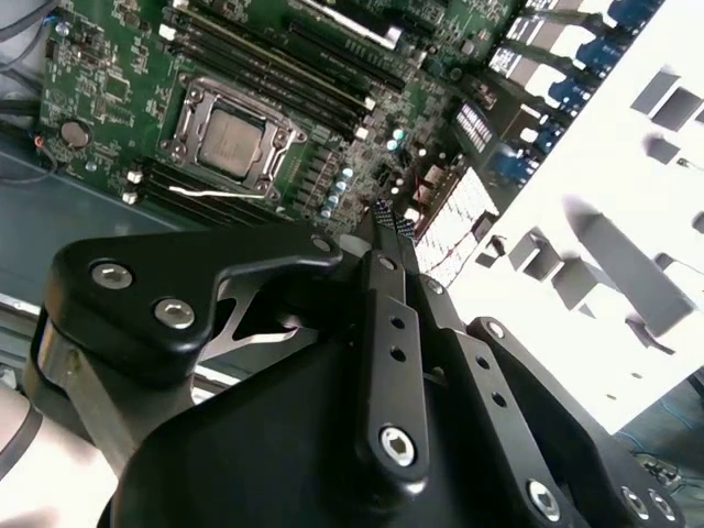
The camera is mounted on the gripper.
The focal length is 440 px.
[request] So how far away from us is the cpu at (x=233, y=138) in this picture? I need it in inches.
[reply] Depth: 13.1 inches.
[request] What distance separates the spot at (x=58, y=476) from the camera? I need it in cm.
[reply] It's about 37.1 centimetres away.
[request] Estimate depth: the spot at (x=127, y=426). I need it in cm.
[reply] It's 6.3 centimetres away.
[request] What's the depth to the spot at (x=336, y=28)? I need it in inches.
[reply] Depth: 11.8 inches.
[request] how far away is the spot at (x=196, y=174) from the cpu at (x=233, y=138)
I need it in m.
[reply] 0.050 metres
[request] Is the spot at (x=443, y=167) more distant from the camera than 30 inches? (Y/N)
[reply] N.
